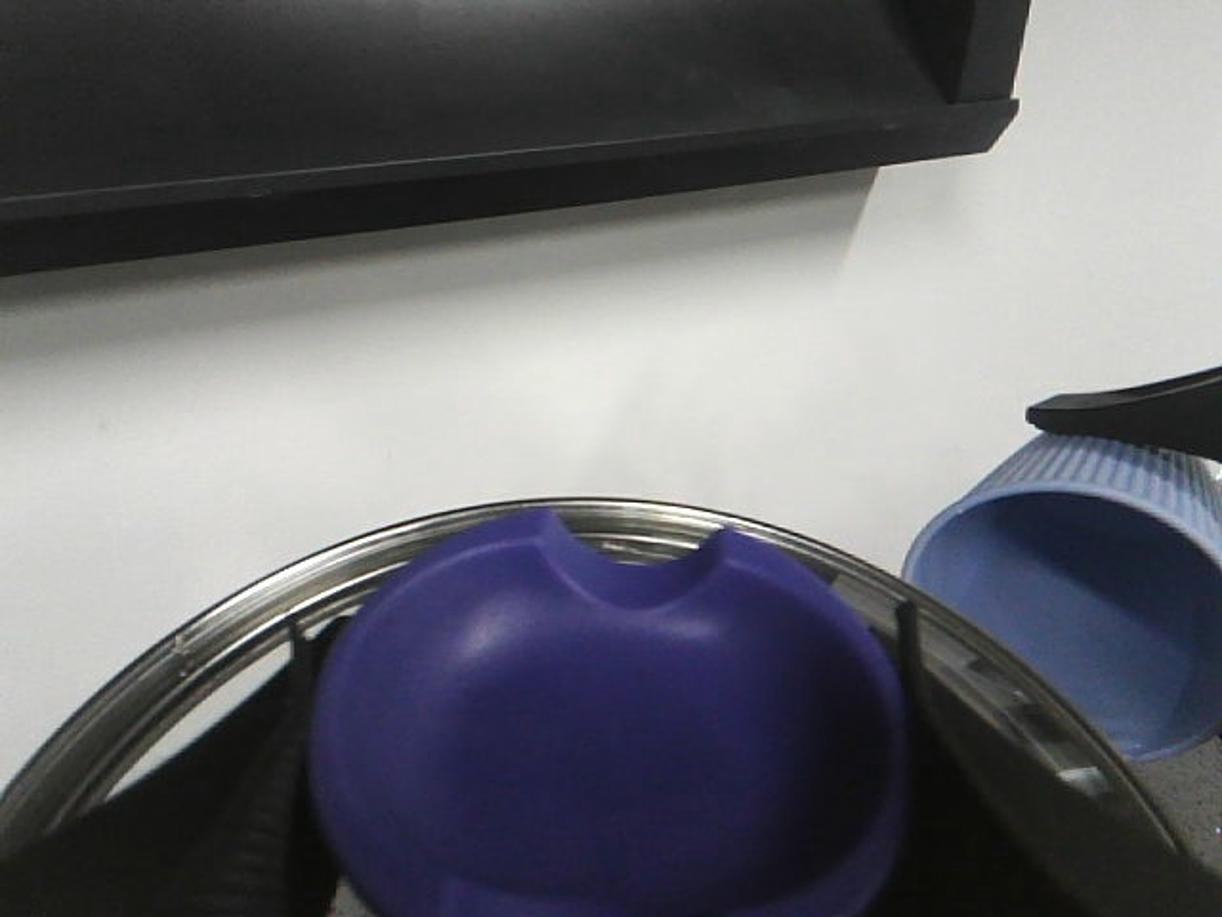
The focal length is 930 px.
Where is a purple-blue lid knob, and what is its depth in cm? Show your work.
Location: (562, 730)
Edges: (316, 713), (902, 713)
Size in pixels = 902 − 316 = 586 px
Actual size ≈ 5.3 cm
Depth = focal length × actual size / size in pixels = 930 × 5.3 / 586 = 8.4 cm
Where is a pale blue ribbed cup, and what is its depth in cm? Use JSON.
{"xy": [1083, 553], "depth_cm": 30.3}
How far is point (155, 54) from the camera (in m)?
0.28
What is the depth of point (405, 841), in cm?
7.9
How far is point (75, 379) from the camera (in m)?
0.34
